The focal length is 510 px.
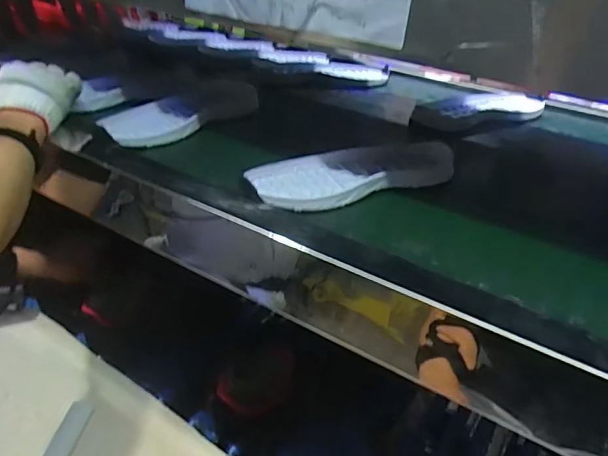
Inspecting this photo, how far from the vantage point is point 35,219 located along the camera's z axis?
0.758 meters

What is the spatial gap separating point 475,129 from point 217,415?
576mm

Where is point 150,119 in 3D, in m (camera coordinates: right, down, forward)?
(-0.206, -0.146, 0.684)

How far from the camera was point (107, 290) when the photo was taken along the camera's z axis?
80.1cm

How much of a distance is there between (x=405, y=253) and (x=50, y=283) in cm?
57.3

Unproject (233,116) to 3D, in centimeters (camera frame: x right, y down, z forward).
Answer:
(-10.4, -16.4, 74.8)

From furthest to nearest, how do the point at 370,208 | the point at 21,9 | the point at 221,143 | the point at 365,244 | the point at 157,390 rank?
the point at 21,9 → the point at 157,390 → the point at 221,143 → the point at 370,208 → the point at 365,244

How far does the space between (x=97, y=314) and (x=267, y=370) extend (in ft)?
0.995

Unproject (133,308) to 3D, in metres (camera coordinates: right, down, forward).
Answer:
(-0.274, 0.130, 0.820)

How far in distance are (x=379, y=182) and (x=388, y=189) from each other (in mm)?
23

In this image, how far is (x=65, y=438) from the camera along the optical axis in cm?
61.1

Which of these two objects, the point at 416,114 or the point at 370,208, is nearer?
the point at 370,208

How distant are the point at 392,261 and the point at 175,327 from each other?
0.476 m

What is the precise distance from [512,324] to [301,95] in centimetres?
54.8

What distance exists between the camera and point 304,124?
2.490ft

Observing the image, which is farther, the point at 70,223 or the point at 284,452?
the point at 70,223

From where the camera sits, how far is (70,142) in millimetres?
656

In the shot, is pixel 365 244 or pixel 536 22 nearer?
pixel 536 22

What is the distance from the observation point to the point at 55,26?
113.4 cm

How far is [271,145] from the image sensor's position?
70.1 centimetres

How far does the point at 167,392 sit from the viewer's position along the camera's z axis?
761mm

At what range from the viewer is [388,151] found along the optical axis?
2.075ft

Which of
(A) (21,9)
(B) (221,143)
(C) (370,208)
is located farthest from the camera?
(A) (21,9)
